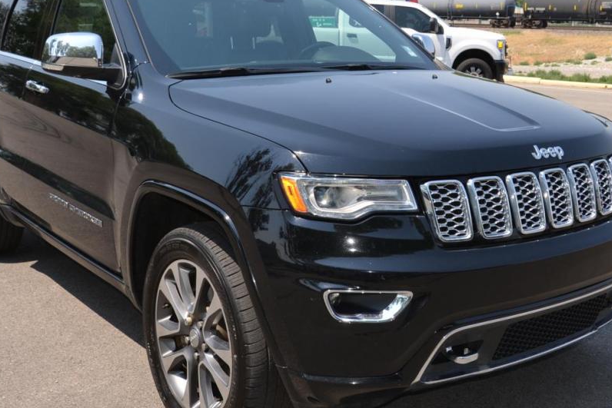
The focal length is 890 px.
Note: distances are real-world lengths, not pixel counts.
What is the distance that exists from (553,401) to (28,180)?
9.52ft

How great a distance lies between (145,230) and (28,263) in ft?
7.96

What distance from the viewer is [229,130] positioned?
3.22 metres

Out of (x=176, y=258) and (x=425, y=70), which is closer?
(x=176, y=258)

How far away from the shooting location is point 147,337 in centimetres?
372

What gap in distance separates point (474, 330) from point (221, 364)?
96 cm

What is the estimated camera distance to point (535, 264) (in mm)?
3017

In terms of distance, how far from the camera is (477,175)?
300 cm

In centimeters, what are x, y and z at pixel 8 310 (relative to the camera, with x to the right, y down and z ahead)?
(-158, 56, 503)

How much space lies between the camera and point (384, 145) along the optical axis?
2.96m

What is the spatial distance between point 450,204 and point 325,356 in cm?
64

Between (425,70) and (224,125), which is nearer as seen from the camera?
(224,125)

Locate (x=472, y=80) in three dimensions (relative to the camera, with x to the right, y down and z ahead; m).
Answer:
(0.80, -0.60, 4.23)

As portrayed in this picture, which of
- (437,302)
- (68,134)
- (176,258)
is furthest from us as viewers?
(68,134)

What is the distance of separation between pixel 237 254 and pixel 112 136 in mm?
1078

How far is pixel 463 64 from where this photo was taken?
18.8 metres

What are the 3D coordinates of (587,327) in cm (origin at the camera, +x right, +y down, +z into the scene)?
(107, 47, 337)

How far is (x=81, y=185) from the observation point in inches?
167

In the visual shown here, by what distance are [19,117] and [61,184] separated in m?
0.72

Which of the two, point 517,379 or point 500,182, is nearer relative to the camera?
point 500,182

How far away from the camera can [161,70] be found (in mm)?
3804

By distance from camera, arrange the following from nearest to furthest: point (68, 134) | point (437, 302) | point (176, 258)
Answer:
point (437, 302) → point (176, 258) → point (68, 134)

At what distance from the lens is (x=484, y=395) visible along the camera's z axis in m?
3.85
